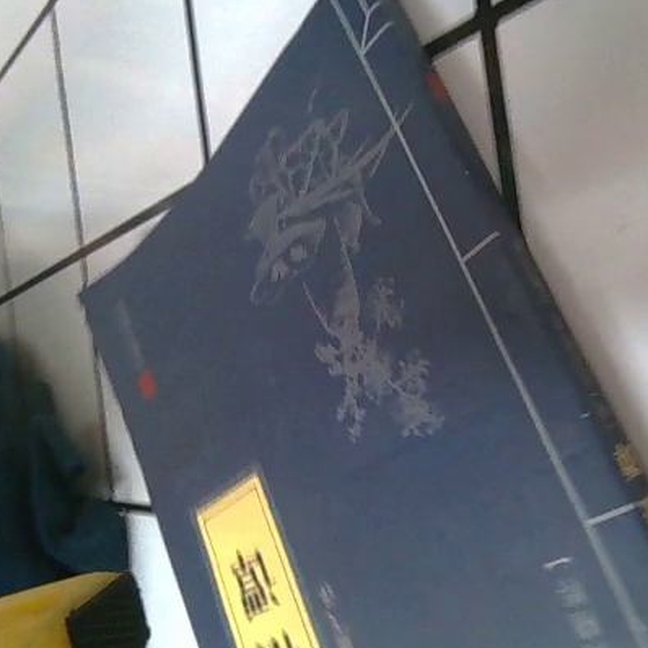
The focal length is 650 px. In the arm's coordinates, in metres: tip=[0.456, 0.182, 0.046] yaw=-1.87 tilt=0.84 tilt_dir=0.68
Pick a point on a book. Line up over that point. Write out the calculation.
Book: at (435, 490)
Going straight down, the gripper lands at: (522, 563)
Gap right in the picture ≈ -0.018 m
Gap up in the picture ≈ 0.010 m
Picture right, in the arm's axes = (cos(yaw), sin(yaw)) = (cos(-1.87), sin(-1.87)) = (-0.295, -0.956)
Picture up, in the arm's axes = (-sin(yaw), cos(yaw)) = (0.956, -0.295)
Move = gap right · picture right + gap up · picture up = -0.018 · (-0.295, -0.956) + 0.010 · (0.956, -0.295) = (0.015, 0.014) m
Target = tip + move = (0.456, 0.182) + (0.015, 0.014) = (0.471, 0.196) m
Distance to move = √(0.015² + 0.014²) = 0.021 m
Lined up before the move (within 0.02 m)? 0.021 ≥ 0.02, so no
